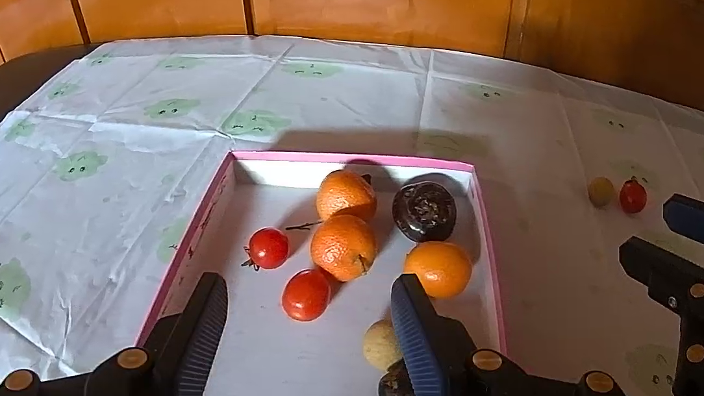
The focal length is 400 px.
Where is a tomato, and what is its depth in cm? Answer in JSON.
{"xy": [308, 293], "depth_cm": 21.2}
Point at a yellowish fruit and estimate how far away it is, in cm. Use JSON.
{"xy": [380, 346], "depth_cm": 18.5}
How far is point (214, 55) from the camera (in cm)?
51.2
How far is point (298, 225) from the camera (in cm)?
27.8
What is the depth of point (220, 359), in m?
0.20
